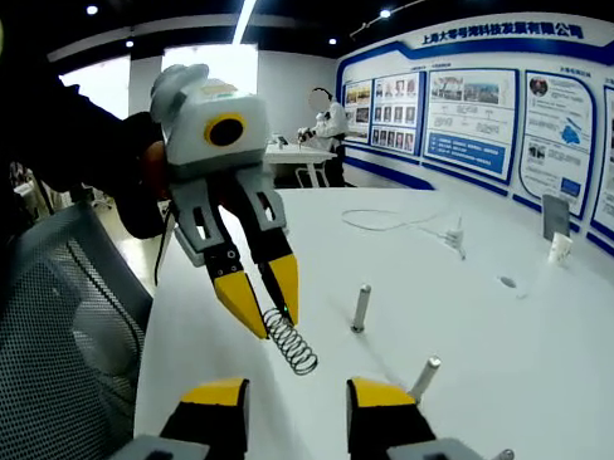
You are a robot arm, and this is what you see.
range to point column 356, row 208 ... 75cm.
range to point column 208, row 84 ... 15cm.
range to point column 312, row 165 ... 233cm.
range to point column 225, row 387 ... 9cm.
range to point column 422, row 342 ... 27cm.
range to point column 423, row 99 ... 258cm.
